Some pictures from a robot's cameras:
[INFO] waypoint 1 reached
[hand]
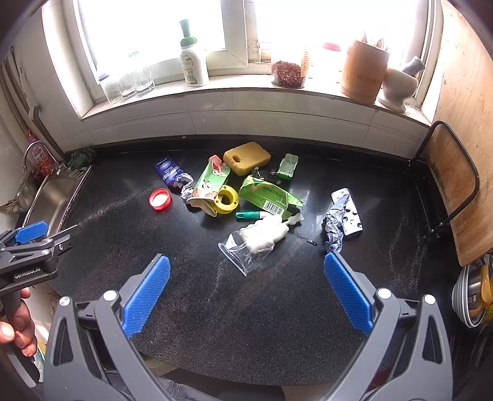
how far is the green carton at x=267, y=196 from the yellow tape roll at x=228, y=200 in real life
9.0 cm
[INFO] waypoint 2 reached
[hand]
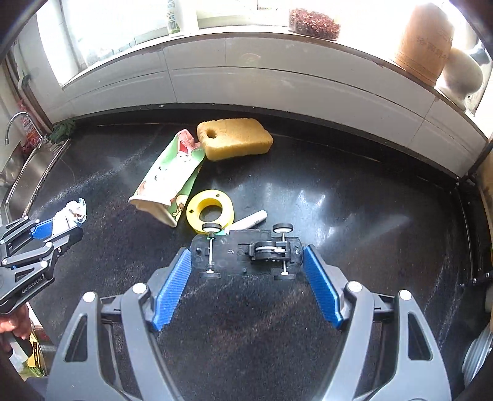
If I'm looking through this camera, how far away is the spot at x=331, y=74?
20.4 cm
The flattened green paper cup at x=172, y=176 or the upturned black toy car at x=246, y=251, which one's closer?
the upturned black toy car
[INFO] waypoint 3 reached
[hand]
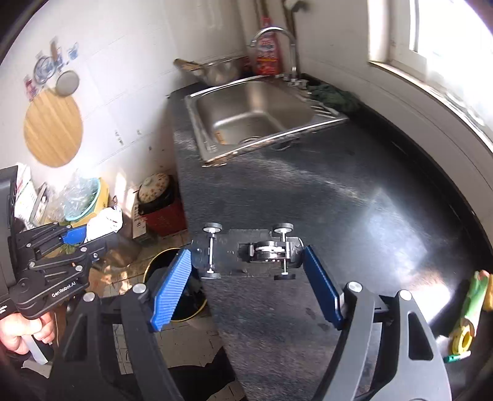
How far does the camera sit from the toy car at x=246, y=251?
12.2 cm
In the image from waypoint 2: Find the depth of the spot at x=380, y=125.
23.9 cm
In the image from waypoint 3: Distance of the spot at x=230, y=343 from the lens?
19.5 cm
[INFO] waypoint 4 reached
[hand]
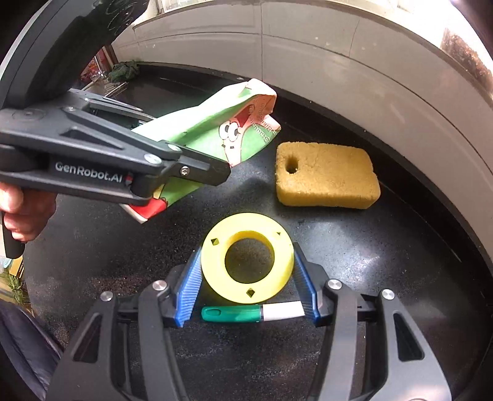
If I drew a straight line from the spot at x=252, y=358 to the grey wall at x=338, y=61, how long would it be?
28.9 cm
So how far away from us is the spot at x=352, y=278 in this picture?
14.3 cm
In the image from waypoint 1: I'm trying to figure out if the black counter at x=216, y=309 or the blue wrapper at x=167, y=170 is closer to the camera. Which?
the black counter
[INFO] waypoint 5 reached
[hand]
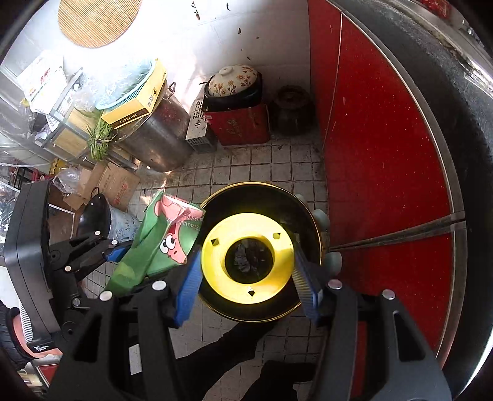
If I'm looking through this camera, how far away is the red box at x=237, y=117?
75.5 cm
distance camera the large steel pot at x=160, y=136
77.4 cm
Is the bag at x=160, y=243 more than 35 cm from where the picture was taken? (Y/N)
N
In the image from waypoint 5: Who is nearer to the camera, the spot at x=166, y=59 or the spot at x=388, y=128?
the spot at x=388, y=128
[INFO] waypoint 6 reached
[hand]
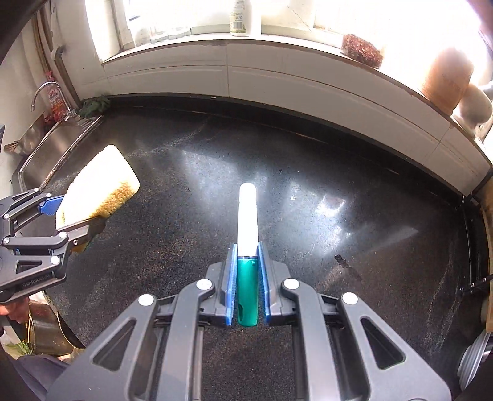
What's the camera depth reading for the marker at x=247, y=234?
12.1 cm
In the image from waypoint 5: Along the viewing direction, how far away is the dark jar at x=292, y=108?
74.0 cm
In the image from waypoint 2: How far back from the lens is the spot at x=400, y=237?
21.1 cm
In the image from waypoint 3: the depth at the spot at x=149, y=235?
112.8 cm
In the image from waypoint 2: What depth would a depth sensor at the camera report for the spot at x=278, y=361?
14.8 cm
